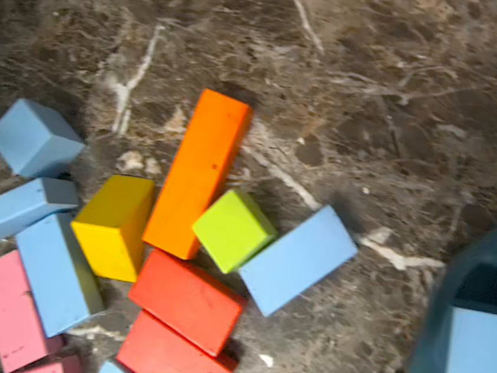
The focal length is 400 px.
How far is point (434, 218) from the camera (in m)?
0.218
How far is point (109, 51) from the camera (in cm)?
25.7
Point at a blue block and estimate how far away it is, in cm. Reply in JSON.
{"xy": [315, 247], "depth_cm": 21.0}
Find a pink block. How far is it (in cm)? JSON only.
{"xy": [21, 343], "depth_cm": 22.5}
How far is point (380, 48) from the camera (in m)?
0.233
